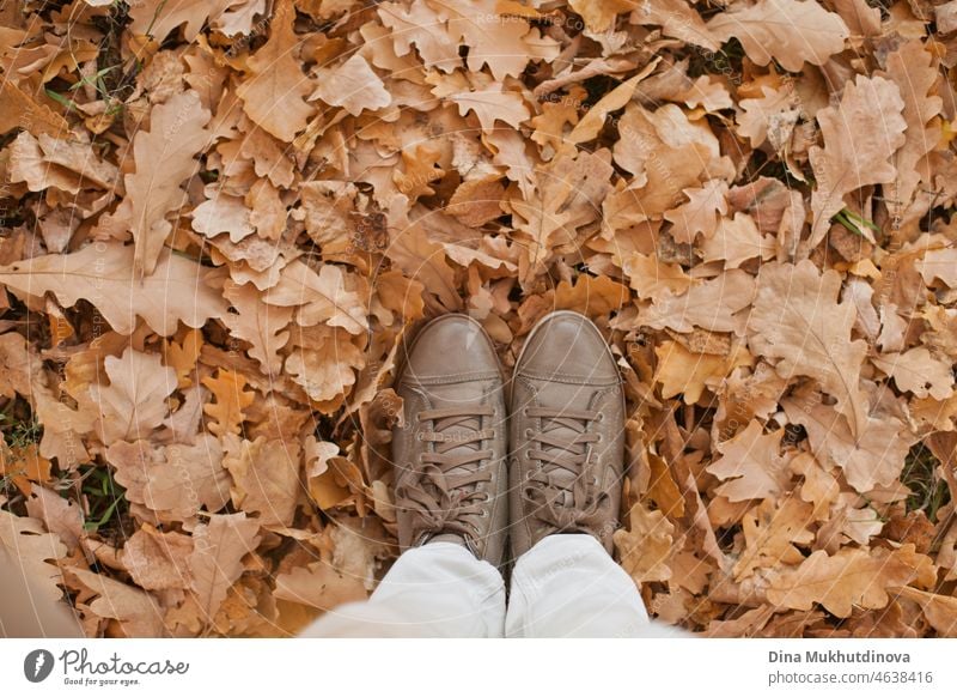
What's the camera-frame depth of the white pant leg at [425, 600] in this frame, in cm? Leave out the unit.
101.2
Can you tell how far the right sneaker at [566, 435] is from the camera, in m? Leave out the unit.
1.074
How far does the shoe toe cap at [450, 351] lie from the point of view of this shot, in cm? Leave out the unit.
106.4
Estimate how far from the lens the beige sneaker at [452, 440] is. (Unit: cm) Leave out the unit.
107.0
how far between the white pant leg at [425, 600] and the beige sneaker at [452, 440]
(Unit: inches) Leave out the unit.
5.6
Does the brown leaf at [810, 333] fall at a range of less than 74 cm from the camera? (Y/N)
N
